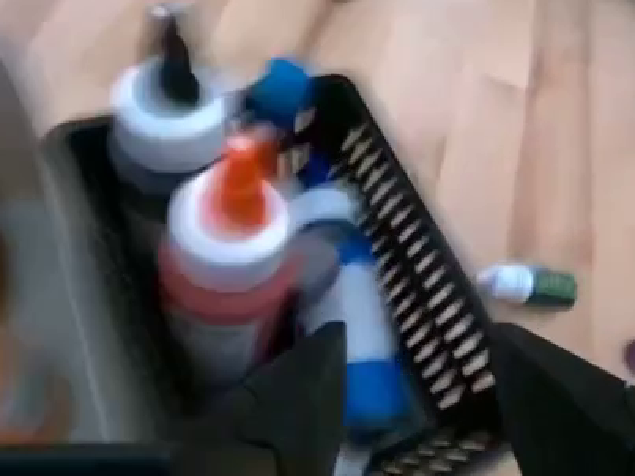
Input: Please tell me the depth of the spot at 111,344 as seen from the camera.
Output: Somewhere near 5.8in.
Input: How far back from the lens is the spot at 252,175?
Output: I'd say 4.6in.
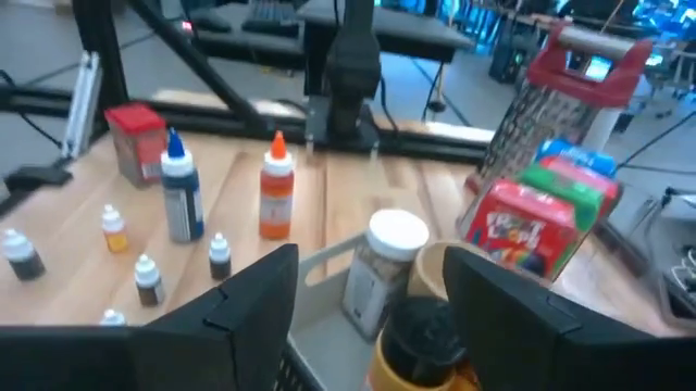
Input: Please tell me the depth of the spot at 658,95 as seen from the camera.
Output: Somewhere near 159.0in.
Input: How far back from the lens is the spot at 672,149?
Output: I'd say 135.5in.
